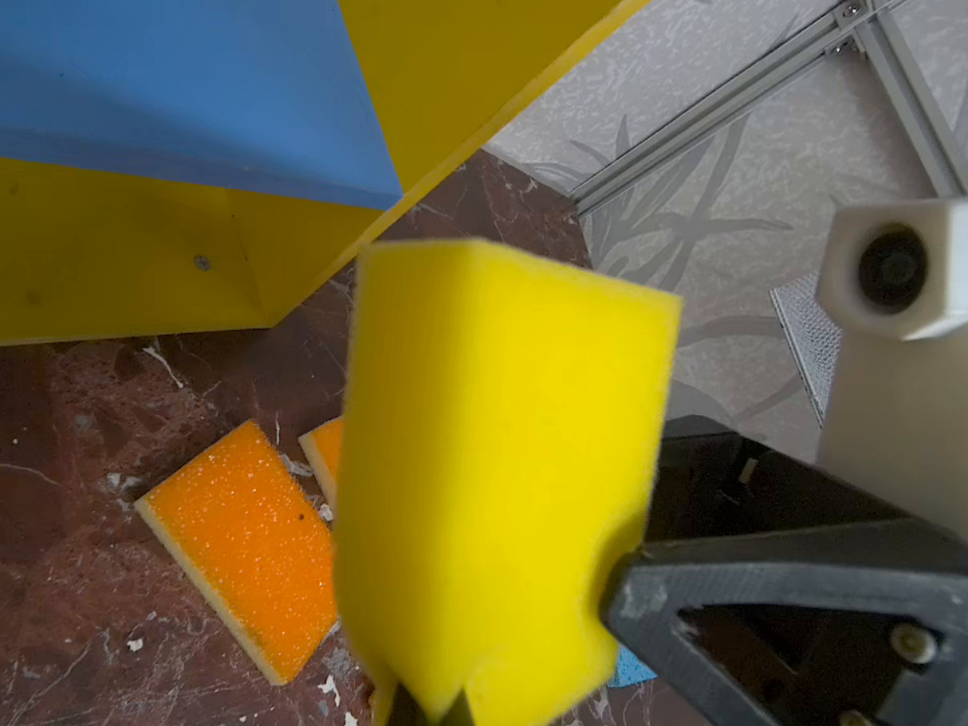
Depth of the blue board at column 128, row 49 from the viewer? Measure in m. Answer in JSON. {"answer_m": 0.170}
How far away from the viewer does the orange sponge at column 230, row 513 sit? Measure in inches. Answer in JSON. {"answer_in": 10.8}
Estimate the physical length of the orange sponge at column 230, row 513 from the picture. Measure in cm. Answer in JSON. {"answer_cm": 11.1}
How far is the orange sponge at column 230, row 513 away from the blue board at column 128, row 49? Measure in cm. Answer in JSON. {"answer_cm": 19.0}
